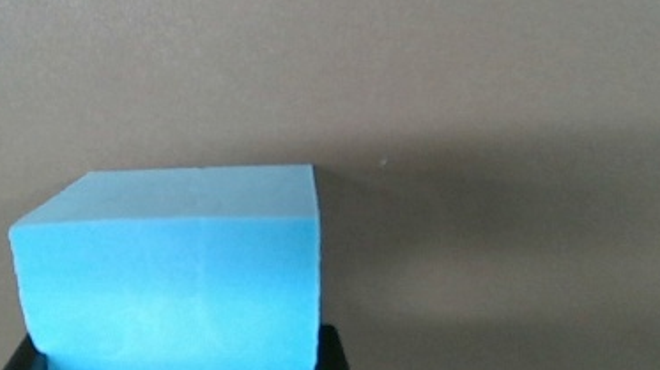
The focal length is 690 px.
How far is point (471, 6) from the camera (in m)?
0.181
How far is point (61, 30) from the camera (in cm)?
19.0
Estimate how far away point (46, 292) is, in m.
0.134
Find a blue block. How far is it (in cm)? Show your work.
Position in the image: (168, 284)
Edge pixels: (32, 338), (315, 338)
Size in the image = 315 - 32 = 283 px
Real size ≈ 5.6 cm
Depth = focal length × real size / size in the image = 690 × 5.6 / 283 = 13.7 cm
